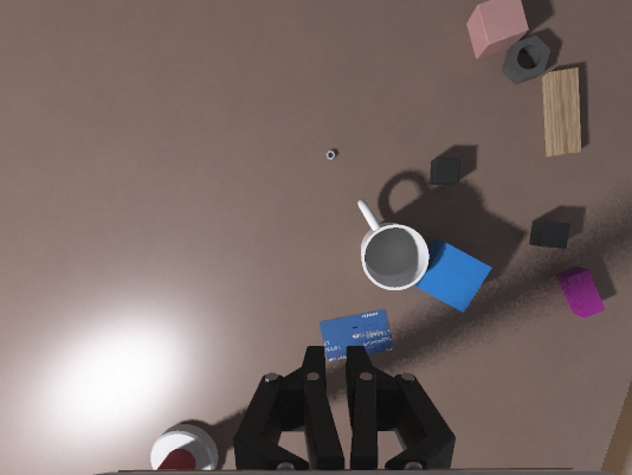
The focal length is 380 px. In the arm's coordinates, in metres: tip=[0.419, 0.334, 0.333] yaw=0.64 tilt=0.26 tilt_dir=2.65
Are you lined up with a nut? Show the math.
Nut: at (534, 52)
Going straight down, the gripper lands at: (348, 264)
Gap right in the image ≈ 0.199 m
Gap up in the image ≈ 0.238 m
Image right, in the arm's axes = (cos(yaw), sin(yaw)) = (cos(0.64), sin(0.64)) = (0.802, 0.597)
Image up, in the arm's axes = (-sin(yaw), cos(yaw)) = (-0.597, 0.802)
Move = gap right · image right + gap up · image up = 0.199 · (0.802, 0.597) + 0.238 · (-0.597, 0.802) = (0.018, 0.310) m
New position = tip + move = (0.419, 0.334) + (0.018, 0.310) = (0.437, 0.644) m
Length of the move = √(0.018² + 0.310²) = 0.311 m
Lined up (within 0.02 m)? 0.311 ≥ 0.02, so no
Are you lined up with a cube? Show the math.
Cube: at (549, 233)
Going straight down, the gripper lands at: (348, 264)
Gap right in the image ≈ 0.223 m
Gap up in the image ≈ 0.042 m
Image right, in the arm's axes = (cos(yaw), sin(yaw)) = (cos(0.64), sin(0.64)) = (0.802, 0.597)
Image up, in the arm's axes = (-sin(yaw), cos(yaw)) = (-0.597, 0.802)
Move = gap right · image right + gap up · image up = 0.223 · (0.802, 0.597) + 0.042 · (-0.597, 0.802) = (0.154, 0.167) m
New position = tip + move = (0.419, 0.334) + (0.154, 0.167) = (0.573, 0.501) m
Length of the move = √(0.154² + 0.167²) = 0.227 m
Lined up (within 0.02 m)? 0.227 ≥ 0.02, so no
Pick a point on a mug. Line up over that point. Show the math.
Mug: at (392, 252)
Going straight down, the gripper lands at: (348, 264)
Gap right in the image ≈ 0.053 m
Gap up in the image ≈ 0.016 m
Image right, in the arm's axes = (cos(yaw), sin(yaw)) = (cos(0.64), sin(0.64)) = (0.802, 0.597)
Image up, in the arm's axes = (-sin(yaw), cos(yaw)) = (-0.597, 0.802)
Move = gap right · image right + gap up · image up = 0.053 · (0.802, 0.597) + 0.016 · (-0.597, 0.802) = (0.033, 0.044) m
New position = tip + move = (0.419, 0.334) + (0.033, 0.044) = (0.452, 0.378) m
Length of the move = √(0.033² + 0.044²) = 0.055 m
Lined up before the move (within 0.02 m)? 0.055 ≥ 0.02, so no
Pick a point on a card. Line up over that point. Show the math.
Card: at (356, 333)
Going straight down, the gripper lands at: (348, 264)
Gap right in the image ≈ 0.012 m
Gap up in the image ≈ -0.089 m
Image right, in the arm's axes = (cos(yaw), sin(yaw)) = (cos(0.64), sin(0.64)) = (0.802, 0.597)
Image up, in the arm's axes = (-sin(yaw), cos(yaw)) = (-0.597, 0.802)
Move = gap right · image right + gap up · image up = 0.012 · (0.802, 0.597) + (-0.089) · (-0.597, 0.802) = (0.063, -0.064) m
New position = tip + move = (0.419, 0.334) + (0.063, -0.064) = (0.482, 0.270) m
Length of the move = √(0.063² + (-0.064)²) = 0.090 m
Lined up before the move (within 0.02 m)? 0.090 ≥ 0.02, so no
